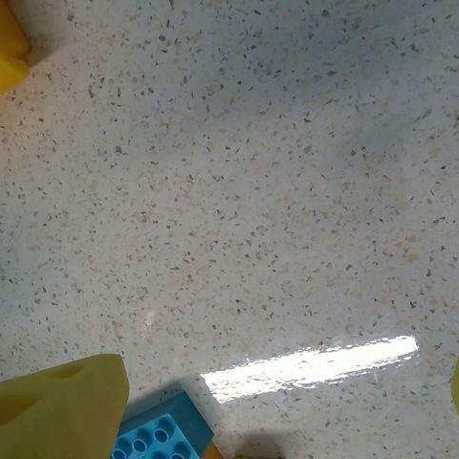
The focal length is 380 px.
Q1. Please estimate how far the blue brick lies ahead of the gripper tips along its pointing axis.
A1. roughly 6 cm

Q2. What is the up/down distance the TCP must travel in the tool frame to align with the blue brick?
A2. down 11 cm

Q3. What's the left-right separation from the fingertips to the blue brick?
A3. left 6 cm

